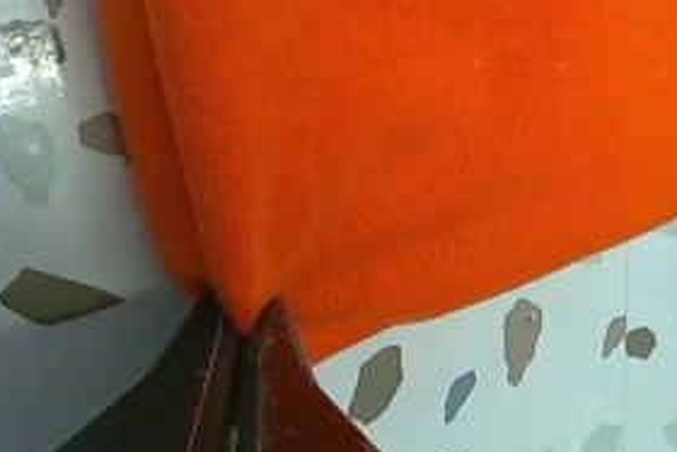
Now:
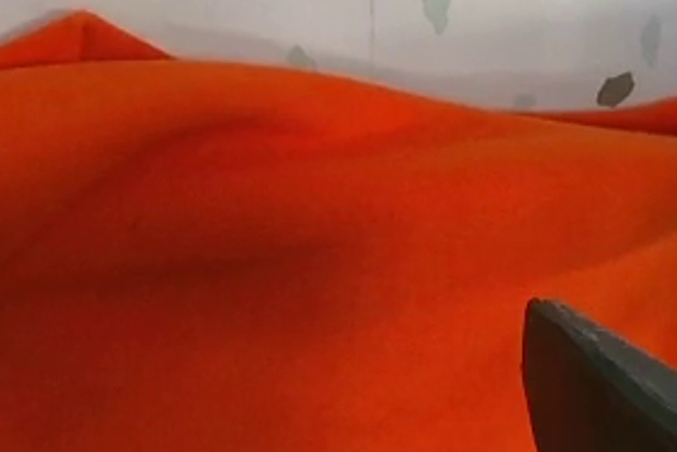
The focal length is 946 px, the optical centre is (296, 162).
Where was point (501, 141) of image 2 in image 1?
out of view
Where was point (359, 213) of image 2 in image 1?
out of view
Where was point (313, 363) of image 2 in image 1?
out of view
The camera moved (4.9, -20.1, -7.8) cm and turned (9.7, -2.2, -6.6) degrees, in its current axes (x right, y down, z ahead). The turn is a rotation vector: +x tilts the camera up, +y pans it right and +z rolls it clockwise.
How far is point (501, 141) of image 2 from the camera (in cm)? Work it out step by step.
Same point in image 1: out of view, so can't triangulate
Depth ≈ 20.0 cm
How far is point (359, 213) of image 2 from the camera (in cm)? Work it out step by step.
Same point in image 1: out of view, so can't triangulate
Depth ≈ 18.0 cm
